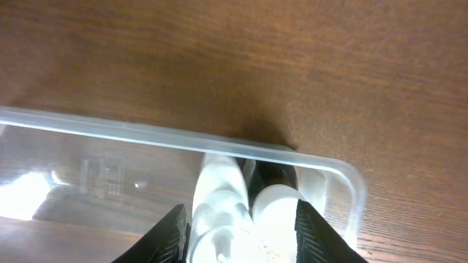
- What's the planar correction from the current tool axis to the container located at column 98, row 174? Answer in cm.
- 13.3 cm to the left, 6.5 cm down.
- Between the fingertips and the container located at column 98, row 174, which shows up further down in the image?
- The fingertips.
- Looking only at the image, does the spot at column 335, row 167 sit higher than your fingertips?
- Yes.
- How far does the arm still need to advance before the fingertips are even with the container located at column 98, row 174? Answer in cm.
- 12.2 cm.
